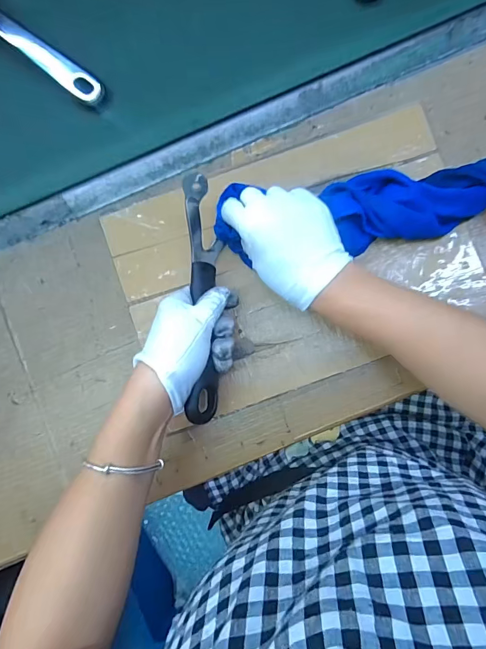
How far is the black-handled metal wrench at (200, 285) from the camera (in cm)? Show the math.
Opposite edges: (201, 173), (203, 425)
Real span across the line of sight ~ 24.1 cm
Span in pixels = sqrt((203 - 201)**2 + (425 - 173)**2) = 252 px
Focal length ~ 370 px
Depth = focal length * real span / span in pixels = 370 * 24.1 / 252 = 35.4 cm
